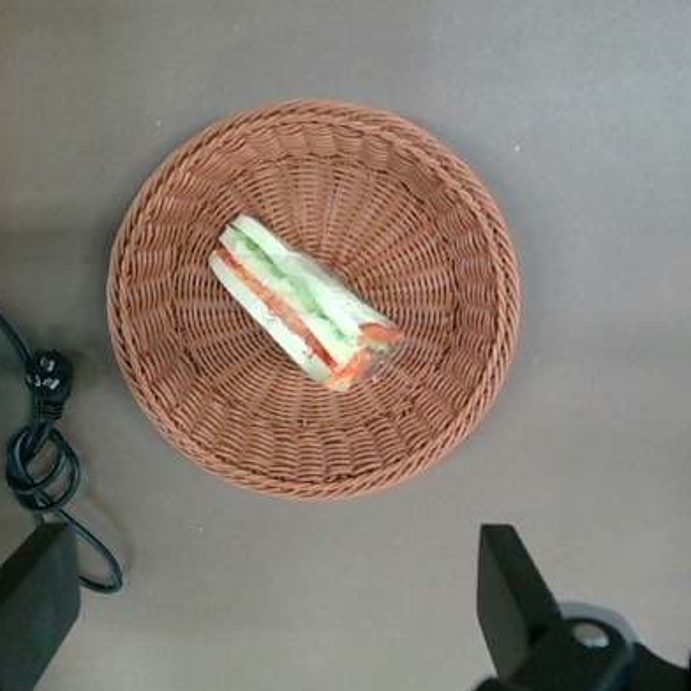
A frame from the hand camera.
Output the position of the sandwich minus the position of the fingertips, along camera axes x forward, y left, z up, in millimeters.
(277, 10, 61)

